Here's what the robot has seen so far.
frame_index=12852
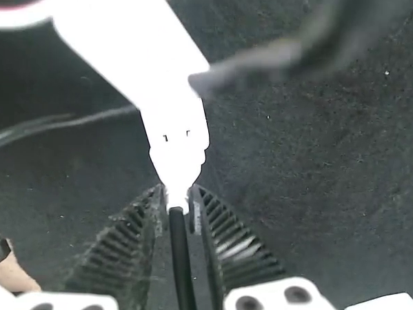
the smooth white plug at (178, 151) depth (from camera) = 5.6 inches
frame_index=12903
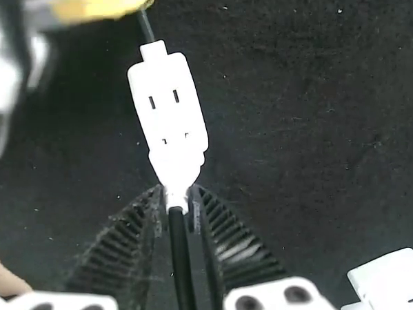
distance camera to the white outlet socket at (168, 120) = 5.7 inches
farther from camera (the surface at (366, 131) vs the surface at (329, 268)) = the surface at (329, 268)
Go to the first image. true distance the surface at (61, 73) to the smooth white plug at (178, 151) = 2.9 inches
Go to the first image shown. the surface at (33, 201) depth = 7.3 inches
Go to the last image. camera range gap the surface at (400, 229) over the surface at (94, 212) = 1.2 inches
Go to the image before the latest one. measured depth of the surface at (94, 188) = 7.3 inches
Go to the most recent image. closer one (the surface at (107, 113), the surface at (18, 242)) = the surface at (107, 113)
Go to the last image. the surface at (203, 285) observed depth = 8.9 inches
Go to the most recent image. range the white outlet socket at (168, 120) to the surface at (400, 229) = 7.3 inches
